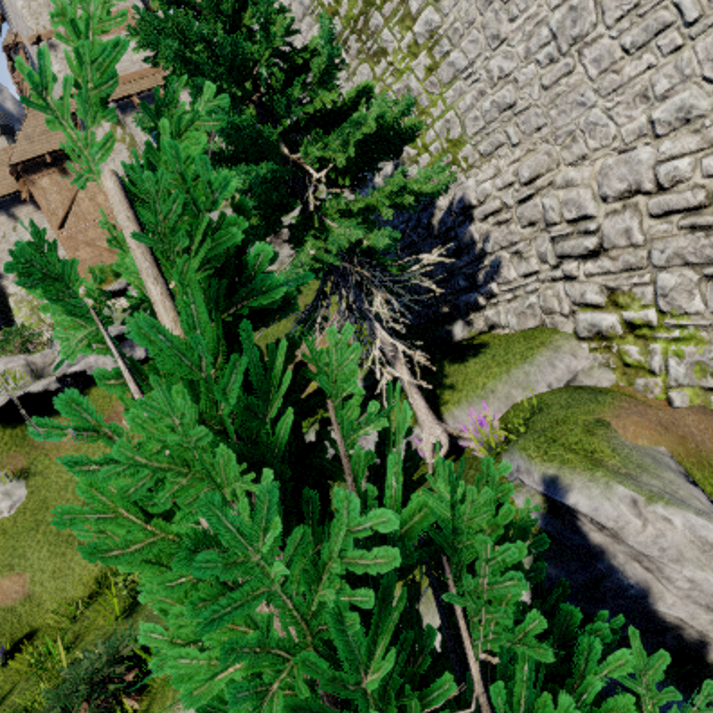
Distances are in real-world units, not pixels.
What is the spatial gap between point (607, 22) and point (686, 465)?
5814 mm

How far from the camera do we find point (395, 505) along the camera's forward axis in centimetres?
148

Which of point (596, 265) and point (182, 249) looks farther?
point (596, 265)

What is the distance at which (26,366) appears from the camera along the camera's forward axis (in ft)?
55.6

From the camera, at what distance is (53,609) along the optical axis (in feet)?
39.9

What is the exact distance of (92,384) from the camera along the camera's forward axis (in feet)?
59.5

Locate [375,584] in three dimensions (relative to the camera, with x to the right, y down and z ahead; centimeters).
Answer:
(5, 57, 148)

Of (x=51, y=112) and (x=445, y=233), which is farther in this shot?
(x=445, y=233)

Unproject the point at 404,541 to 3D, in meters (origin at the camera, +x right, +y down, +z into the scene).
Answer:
(0.12, 0.46, 1.46)

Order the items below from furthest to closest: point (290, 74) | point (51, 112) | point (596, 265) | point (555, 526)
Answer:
point (290, 74), point (596, 265), point (555, 526), point (51, 112)

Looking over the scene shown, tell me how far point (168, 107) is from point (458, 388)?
366 inches

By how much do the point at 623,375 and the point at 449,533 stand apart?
8.81 metres

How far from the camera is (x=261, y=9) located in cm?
895

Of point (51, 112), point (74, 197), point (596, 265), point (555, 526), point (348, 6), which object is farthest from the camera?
point (74, 197)

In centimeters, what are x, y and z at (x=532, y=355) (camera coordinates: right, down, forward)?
(296, -3, 955)

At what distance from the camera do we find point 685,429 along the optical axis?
6.67 meters

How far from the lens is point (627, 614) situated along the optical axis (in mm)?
5726

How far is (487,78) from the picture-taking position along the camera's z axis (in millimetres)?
9619

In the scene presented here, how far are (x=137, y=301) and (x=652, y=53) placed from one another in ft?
26.3

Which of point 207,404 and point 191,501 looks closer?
point 191,501

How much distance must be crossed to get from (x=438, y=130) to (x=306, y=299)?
35.1ft

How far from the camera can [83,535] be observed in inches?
63.4

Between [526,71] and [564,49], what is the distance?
0.81 m
